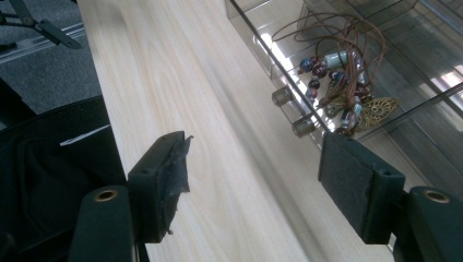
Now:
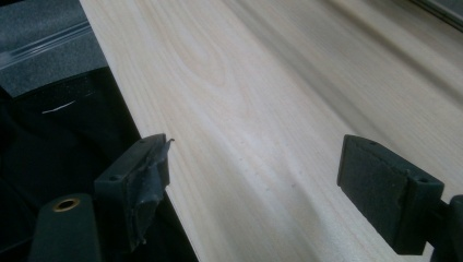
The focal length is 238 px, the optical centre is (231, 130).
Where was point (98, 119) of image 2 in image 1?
[107, 158]
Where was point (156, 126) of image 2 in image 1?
hidden
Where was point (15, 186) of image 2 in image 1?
[41, 223]
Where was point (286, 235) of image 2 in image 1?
out of view
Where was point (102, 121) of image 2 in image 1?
[110, 161]
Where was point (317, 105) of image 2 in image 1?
[271, 205]
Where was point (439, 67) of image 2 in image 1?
hidden
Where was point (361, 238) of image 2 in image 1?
out of view
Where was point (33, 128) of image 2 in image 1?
[54, 171]
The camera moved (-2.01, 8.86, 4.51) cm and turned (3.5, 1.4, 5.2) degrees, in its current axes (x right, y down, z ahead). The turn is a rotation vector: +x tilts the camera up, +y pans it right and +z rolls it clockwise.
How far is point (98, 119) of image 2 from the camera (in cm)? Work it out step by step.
In image 1: (107, 158)
Lens distortion: small
With the camera's turn undone = (107, 158) rotated by (-3.5, -1.4, -5.2) degrees = (102, 185)
Shift in y = 185 − 119 = 66 px
Pixels from centre = 185 − 130 = 55 px
Depth = (focal length × move down − pixels from centre × move ahead) ÷ shift = (238 × 8.86 − 55 × 4.51) ÷ 66 = (2108.68 − 248.05) ÷ 66 = 1860.63 ÷ 66 = 28.2 cm
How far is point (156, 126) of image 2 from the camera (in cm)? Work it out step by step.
In image 1: hidden, so can't triangulate
Depth by eye ≈ 15.0 cm
